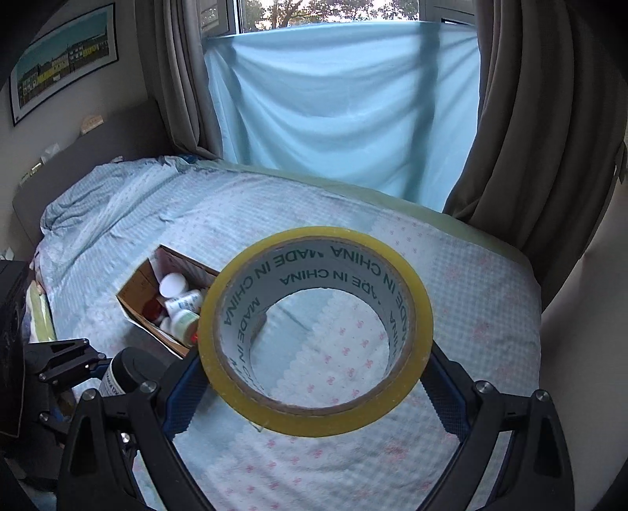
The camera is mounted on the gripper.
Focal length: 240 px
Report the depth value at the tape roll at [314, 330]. 44 centimeters.
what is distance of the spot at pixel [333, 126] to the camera Approximately 85 centimeters.
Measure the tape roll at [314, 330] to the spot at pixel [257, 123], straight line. It comes to 105 centimeters.
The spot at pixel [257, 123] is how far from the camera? Around 101 centimeters.
